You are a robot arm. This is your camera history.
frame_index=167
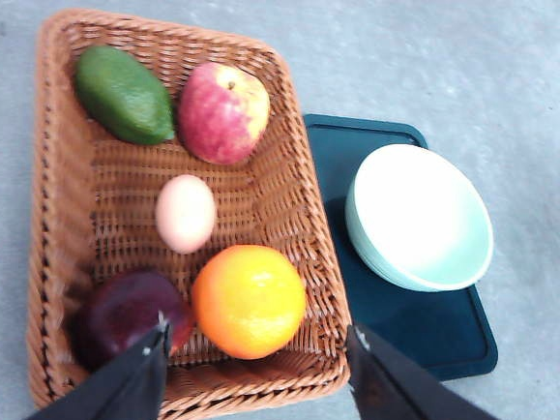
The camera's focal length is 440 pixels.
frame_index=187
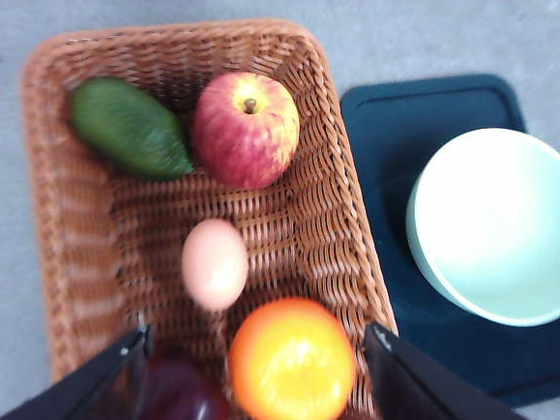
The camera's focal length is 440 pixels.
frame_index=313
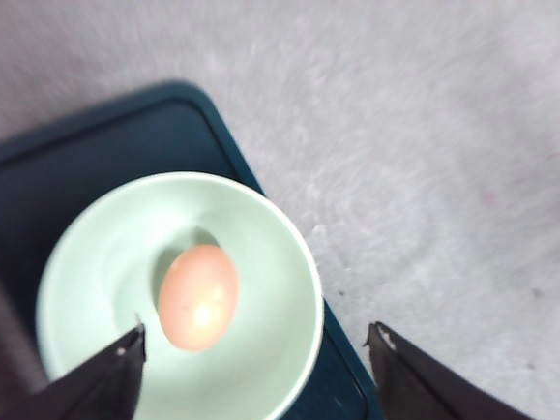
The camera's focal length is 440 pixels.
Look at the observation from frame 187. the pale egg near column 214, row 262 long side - 0.06 m
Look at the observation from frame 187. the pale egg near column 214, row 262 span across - 0.04 m
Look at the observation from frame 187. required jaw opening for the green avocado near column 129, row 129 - 0.05 m
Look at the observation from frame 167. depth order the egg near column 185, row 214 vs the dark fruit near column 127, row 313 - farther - the egg
